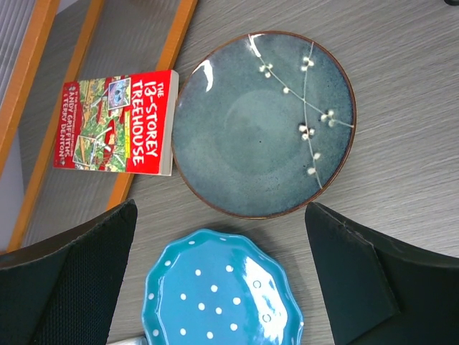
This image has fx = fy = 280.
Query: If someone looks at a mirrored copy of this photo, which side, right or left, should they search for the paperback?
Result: Right.
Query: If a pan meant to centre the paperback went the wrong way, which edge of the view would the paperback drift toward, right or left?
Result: Left.
